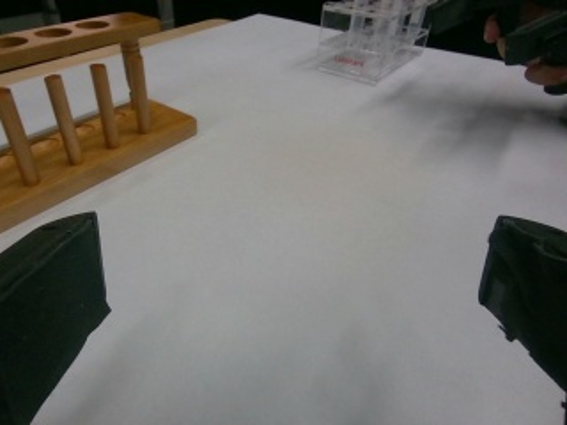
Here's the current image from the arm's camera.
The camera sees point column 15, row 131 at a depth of 20.4 cm.
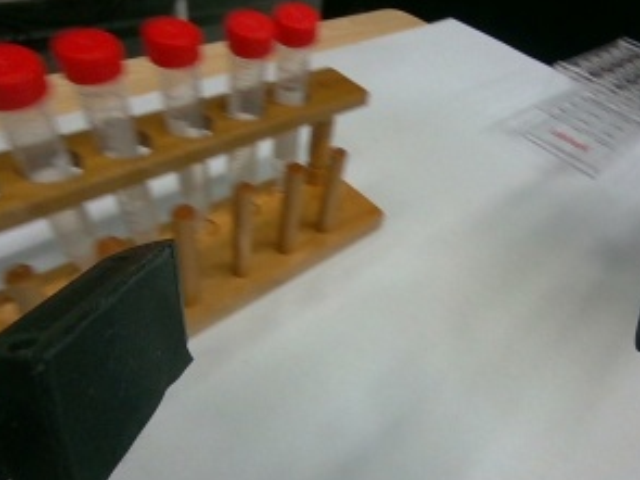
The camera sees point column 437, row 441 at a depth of 21.7 cm.
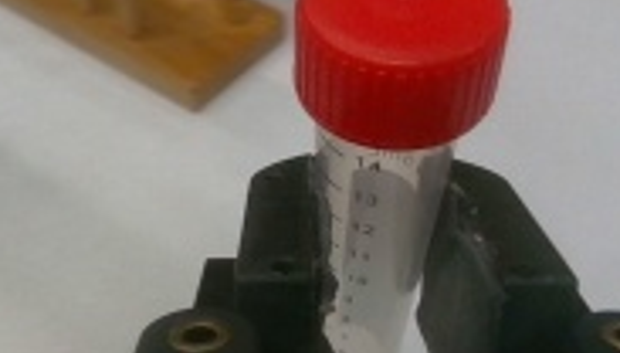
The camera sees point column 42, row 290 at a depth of 26.2 cm.
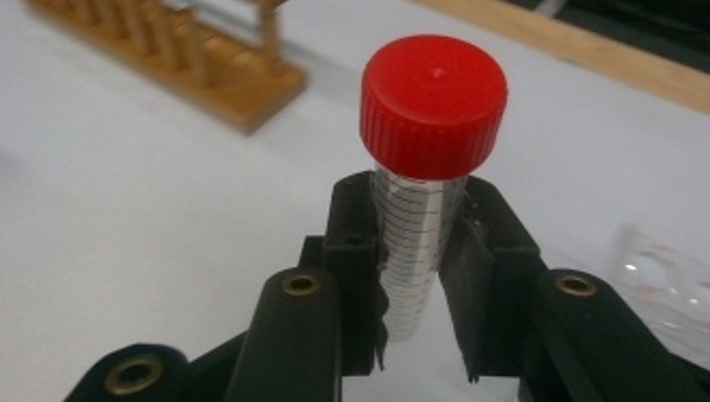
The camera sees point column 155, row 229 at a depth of 26.5 cm.
